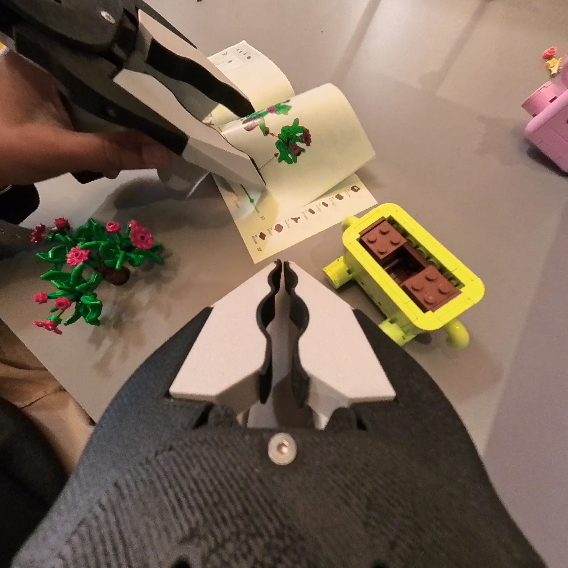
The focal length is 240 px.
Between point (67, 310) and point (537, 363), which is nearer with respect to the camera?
point (537, 363)

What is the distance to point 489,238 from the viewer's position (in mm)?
157

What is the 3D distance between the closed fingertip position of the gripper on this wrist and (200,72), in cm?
15.5

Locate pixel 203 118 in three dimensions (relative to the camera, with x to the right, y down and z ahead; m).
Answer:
(-0.070, -0.144, 0.207)

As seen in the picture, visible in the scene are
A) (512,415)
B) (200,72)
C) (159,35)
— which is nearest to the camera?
(512,415)

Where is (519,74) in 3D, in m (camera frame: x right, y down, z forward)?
(0.201, -0.179, 0.203)

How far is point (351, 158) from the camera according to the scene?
0.576 feet

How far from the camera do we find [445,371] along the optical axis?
0.441 feet

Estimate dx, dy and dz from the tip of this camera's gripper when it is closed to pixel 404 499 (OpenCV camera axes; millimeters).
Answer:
(22, 53, -109)

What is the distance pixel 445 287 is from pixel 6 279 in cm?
32.4

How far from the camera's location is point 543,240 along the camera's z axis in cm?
15.2

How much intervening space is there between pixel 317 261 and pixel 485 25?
0.971 ft

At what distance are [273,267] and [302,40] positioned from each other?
299mm

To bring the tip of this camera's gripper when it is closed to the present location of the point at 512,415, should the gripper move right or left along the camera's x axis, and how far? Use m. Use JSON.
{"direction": "right", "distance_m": 0.118}

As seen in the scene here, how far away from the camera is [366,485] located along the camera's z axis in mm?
45

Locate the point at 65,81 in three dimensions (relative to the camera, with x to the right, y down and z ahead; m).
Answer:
(-0.101, -0.094, 0.111)

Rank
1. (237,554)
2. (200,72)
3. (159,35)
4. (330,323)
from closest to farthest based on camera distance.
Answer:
(237,554) → (330,323) → (159,35) → (200,72)

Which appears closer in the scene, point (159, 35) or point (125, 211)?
point (159, 35)

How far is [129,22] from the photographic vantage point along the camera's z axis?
0.463 ft

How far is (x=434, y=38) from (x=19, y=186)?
1.309ft

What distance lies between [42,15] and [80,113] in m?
0.05

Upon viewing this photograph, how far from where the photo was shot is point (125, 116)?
0.401ft

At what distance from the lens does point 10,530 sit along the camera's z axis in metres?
0.14

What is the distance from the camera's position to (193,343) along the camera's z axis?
0.260ft

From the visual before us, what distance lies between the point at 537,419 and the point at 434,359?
0.169 feet

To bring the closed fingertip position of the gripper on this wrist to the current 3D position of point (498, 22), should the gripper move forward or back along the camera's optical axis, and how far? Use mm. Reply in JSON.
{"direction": "forward", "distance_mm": 77}

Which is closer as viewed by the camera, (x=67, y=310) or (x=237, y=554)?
(x=237, y=554)
